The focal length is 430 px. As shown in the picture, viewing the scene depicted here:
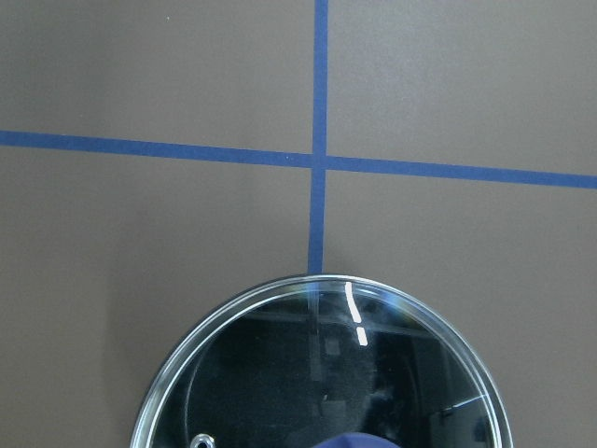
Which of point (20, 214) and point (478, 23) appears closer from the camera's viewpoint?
point (20, 214)

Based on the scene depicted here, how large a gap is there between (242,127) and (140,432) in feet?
0.64

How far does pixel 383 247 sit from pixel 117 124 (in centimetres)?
19.9

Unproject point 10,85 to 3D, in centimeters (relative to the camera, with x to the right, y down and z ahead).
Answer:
(-19.2, -9.4, 28.7)

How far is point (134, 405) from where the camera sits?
26.9cm

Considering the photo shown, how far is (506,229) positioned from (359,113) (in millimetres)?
134

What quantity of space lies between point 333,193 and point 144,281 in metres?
0.14

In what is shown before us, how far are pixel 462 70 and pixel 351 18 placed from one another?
92 mm

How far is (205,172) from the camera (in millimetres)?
293

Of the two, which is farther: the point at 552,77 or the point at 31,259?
the point at 552,77

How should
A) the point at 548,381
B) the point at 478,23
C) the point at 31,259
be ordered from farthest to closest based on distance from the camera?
the point at 478,23 > the point at 548,381 > the point at 31,259

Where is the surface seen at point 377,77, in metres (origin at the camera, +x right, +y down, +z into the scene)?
(0.057, -0.109, 0.316)

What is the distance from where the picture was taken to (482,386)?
0.769 ft

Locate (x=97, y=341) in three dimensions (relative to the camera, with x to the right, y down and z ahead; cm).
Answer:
(-12.6, 7.2, 27.1)

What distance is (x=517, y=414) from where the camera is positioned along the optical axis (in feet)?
0.96

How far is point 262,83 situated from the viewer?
30.6 centimetres

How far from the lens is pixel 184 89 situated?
0.981 ft

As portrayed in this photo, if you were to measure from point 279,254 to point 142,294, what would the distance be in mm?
92

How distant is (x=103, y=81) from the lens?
294 mm

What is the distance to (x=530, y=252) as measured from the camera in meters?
0.31

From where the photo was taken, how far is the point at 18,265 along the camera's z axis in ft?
0.89

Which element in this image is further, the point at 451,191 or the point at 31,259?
the point at 451,191

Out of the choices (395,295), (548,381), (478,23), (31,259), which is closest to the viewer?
(395,295)
